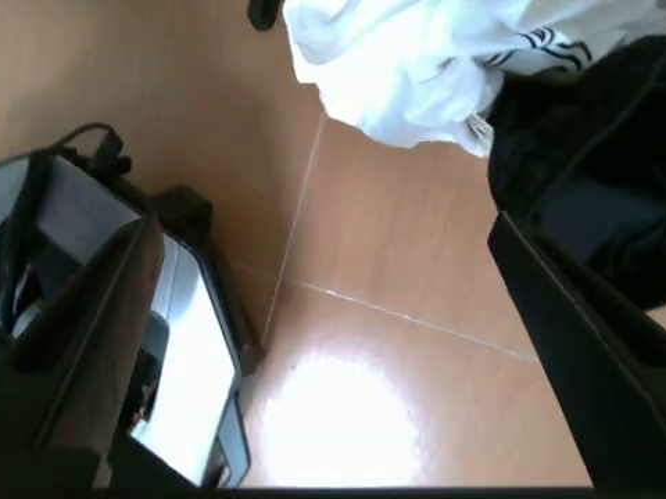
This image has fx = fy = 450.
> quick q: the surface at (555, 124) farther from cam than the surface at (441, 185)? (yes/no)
no
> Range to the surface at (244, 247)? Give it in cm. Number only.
76.6
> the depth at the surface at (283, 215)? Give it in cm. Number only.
74.8
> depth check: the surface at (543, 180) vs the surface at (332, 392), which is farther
surface at (332, 392)
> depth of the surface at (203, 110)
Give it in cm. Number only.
74.6
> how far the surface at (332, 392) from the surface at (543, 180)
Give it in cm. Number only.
55.1
